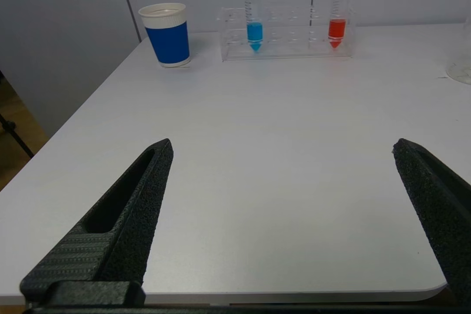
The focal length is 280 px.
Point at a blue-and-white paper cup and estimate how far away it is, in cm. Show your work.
Position in the image: (163, 15)
Edge pixels: (148, 36), (187, 33)
Apparent span = sqrt((187 - 148)^2 + (36 - 33)^2) = 39 px
Actual span: about 6.6 cm
Depth = focal length * actual span / apparent span = 280 * 6.6 / 39 = 47.4 cm
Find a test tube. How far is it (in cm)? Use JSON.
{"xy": [254, 29], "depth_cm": 50.5}
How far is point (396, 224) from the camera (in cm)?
24.8
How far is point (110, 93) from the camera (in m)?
0.453
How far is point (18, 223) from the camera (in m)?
0.265
